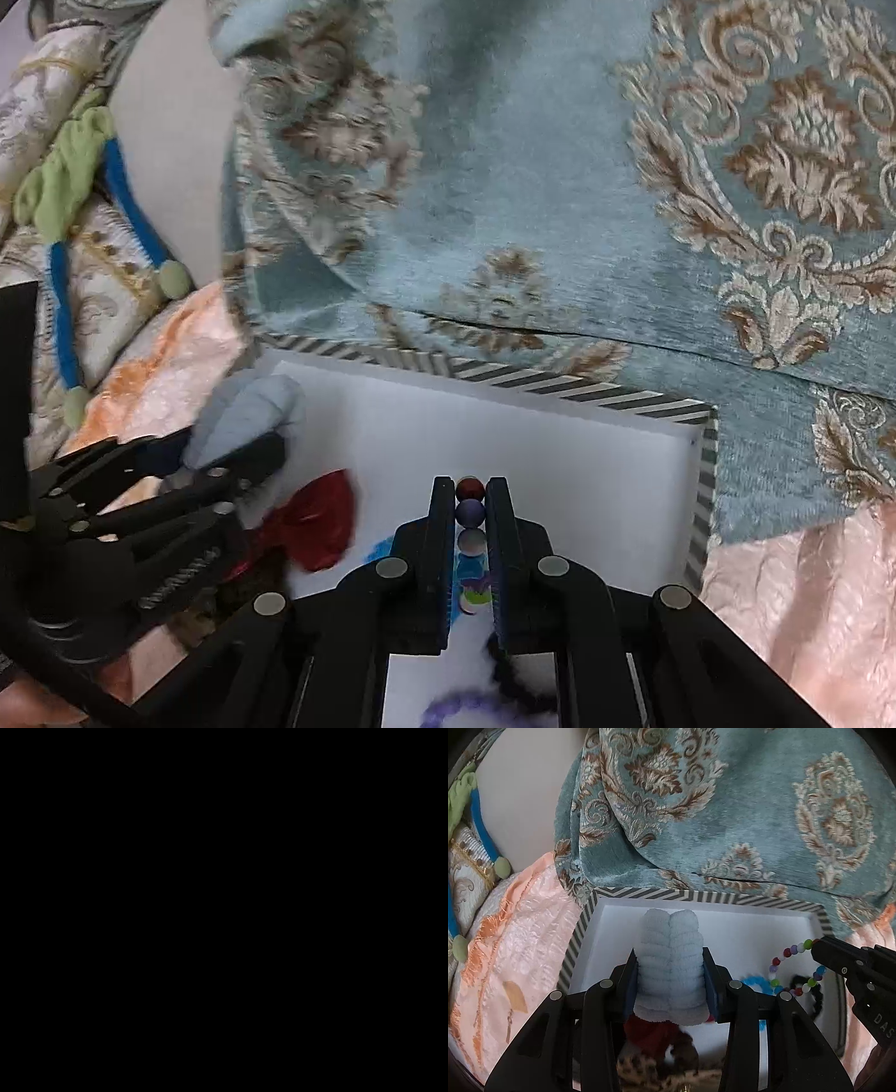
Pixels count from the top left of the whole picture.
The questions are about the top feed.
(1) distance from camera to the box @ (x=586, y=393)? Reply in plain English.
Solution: It's about 197mm away.
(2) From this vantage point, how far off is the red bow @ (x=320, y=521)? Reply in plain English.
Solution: I'd say 200mm.
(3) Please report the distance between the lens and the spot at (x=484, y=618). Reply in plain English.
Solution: About 159mm from the camera.
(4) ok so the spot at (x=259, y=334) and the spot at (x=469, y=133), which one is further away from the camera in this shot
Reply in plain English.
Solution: That's the spot at (x=259, y=334).
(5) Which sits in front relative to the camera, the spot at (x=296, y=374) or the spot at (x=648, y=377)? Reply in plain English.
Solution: The spot at (x=648, y=377), I think.
